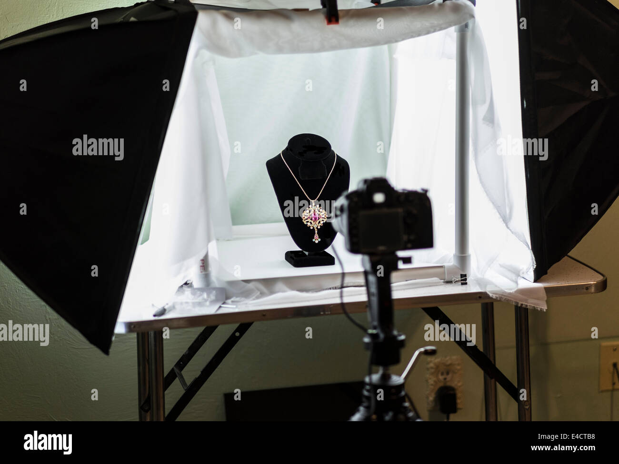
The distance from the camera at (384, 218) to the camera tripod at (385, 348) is 0.2 m.
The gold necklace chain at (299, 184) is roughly 0.1 m across.
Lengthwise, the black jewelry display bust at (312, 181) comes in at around 0.3 m.
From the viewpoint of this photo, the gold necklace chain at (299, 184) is 1.8 m away.
